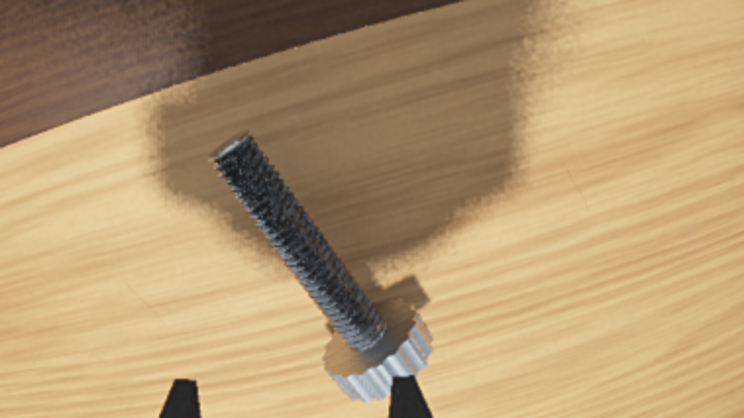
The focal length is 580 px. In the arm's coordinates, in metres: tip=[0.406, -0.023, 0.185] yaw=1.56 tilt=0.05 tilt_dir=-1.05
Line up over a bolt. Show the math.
Bolt: at (326, 281)
Spot straight below the gripper: (302, 250)
Error right in the picture ≈ 0.008 m
Error up in the picture ≈ 0.001 m
Picture right, in the arm's axes = (cos(yaw), sin(yaw)) = (cos(1.56), sin(1.56)) = (0.011, 1.000)
Picture up, in the arm's axes = (-sin(yaw), cos(yaw)) = (-1.000, 0.011)
Move = error right × picture right + error up × picture up = 0.008 × (0.011, 1.000) + 0.001 × (-1.000, 0.011) = (-0.001, 0.008) m
Target = tip + move = (0.406, -0.023) + (-0.001, 0.008) = (0.405, -0.015) m
Length of the move = √((-0.001)² + 0.008²) = 0.008 m
Lined up before the move (within 0.02 m)? 0.008 < 0.02, so yes
